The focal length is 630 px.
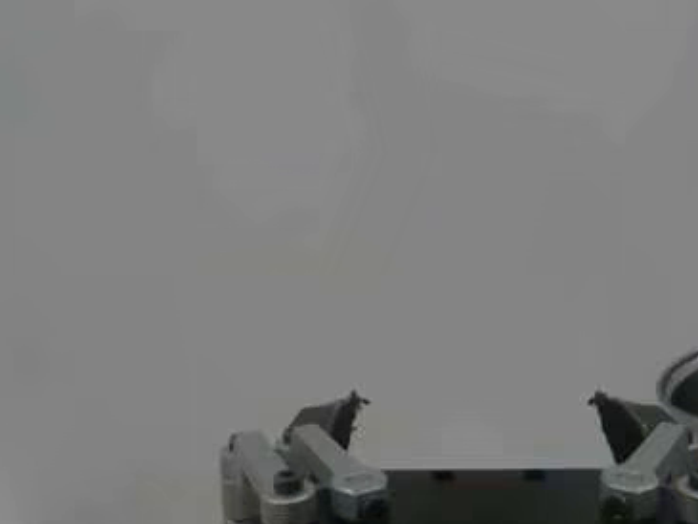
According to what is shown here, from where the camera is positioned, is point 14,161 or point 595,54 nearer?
point 595,54

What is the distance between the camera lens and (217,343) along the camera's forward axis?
671 mm

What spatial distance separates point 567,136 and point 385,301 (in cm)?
24.8

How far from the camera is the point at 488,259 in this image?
0.63 metres

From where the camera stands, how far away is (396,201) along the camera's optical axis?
0.64 metres

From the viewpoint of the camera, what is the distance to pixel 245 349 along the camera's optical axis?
667 millimetres

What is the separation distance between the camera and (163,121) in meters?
0.67

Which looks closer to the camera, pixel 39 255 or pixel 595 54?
pixel 595 54

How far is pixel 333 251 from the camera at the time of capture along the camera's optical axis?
0.65 m

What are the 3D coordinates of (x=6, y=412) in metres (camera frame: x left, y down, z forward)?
(0.347, 0.154, 0.702)

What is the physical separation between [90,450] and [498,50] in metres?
0.58

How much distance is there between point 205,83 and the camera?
25.98 inches

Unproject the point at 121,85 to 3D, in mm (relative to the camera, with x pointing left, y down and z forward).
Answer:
(225, -177, 671)

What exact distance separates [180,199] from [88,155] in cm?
10.2

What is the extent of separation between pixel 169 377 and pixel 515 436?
36.2 centimetres

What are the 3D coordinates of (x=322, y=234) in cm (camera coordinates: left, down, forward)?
(2.5, -2.8, 65.1)

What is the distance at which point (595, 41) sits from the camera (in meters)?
0.60

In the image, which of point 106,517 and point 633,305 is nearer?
point 633,305

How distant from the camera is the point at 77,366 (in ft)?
2.27

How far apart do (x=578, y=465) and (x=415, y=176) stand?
343 mm

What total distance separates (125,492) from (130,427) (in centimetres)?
6.9
